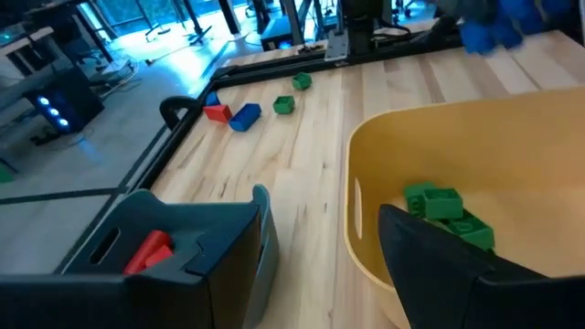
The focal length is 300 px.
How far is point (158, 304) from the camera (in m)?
0.04
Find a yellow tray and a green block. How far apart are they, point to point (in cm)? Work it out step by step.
Yellow tray: pixel (498, 147), depth ≈ 29.6 cm
Green block: pixel (443, 201), depth ≈ 27.2 cm
Difference in the image plane ≈ 8.5 cm
Depth difference = 29.6 - 27.2 = 2.4 cm
Distance = √(difference in the image plane² + depth difference²) = √(8.5² + 2.4²) = 8.8 cm
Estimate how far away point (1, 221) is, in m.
2.11
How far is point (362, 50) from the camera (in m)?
0.65
